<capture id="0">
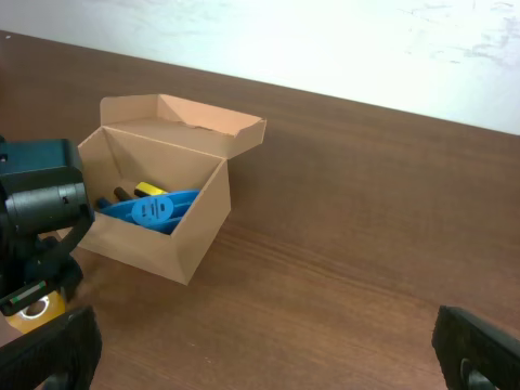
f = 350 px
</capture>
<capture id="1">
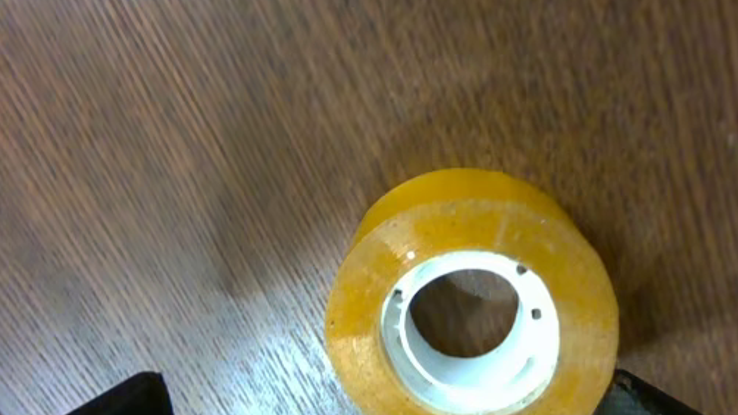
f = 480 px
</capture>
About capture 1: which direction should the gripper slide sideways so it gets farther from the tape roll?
left

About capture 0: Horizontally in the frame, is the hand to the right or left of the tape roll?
right

